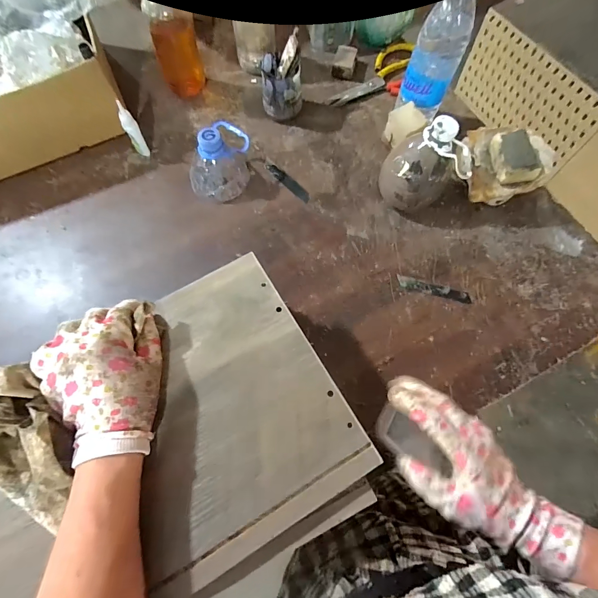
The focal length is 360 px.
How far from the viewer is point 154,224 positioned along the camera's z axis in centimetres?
53.2

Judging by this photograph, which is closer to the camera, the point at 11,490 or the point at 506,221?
the point at 11,490

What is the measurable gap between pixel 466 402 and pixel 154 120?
622 mm

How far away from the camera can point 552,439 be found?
1135 mm

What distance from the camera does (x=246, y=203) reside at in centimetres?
54.4

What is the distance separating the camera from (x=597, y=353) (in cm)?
122.5

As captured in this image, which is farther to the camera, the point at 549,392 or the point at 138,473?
the point at 549,392

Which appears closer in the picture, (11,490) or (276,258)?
(11,490)

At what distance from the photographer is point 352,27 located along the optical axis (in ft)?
2.06

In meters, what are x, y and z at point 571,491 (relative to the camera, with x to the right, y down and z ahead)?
(0.816, 0.576, 1.083)

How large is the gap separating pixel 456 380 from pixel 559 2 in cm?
135.6

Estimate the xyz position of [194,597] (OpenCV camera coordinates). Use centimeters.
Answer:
(-8.2, 23.4, 28.3)

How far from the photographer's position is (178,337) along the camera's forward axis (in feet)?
1.17

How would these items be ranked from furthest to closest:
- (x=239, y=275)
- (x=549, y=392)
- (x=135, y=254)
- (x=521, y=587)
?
(x=549, y=392)
(x=135, y=254)
(x=239, y=275)
(x=521, y=587)

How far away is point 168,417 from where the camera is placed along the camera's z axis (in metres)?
0.33

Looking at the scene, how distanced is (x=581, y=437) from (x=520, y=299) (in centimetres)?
99.0

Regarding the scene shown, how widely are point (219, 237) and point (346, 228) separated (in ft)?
0.60

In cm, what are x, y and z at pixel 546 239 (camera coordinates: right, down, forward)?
(35.6, -8.6, 52.0)

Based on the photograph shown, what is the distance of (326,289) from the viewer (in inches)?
19.53

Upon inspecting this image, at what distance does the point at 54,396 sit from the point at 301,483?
0.722 feet

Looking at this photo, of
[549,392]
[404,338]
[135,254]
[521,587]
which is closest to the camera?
[521,587]

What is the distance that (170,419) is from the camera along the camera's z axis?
0.33 m

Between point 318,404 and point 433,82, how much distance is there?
46.3cm
